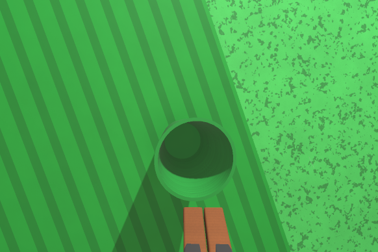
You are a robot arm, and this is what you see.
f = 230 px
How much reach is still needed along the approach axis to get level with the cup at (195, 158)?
12.7 cm
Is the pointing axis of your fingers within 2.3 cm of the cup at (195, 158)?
no
